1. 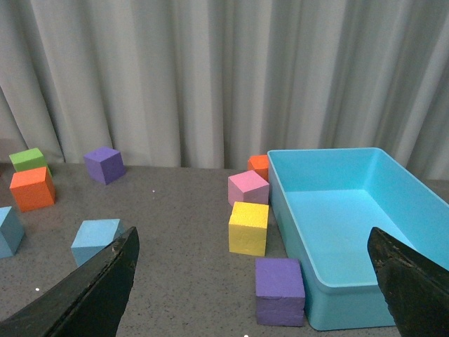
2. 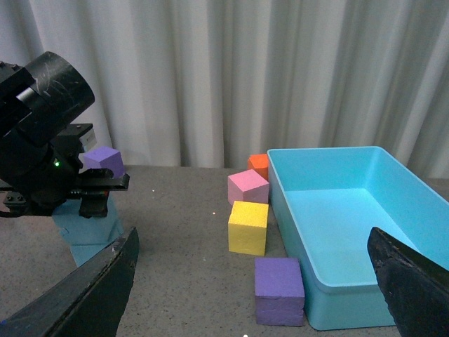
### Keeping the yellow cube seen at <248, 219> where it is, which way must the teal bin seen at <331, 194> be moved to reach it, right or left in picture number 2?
Left

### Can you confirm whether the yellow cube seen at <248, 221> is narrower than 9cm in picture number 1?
Yes

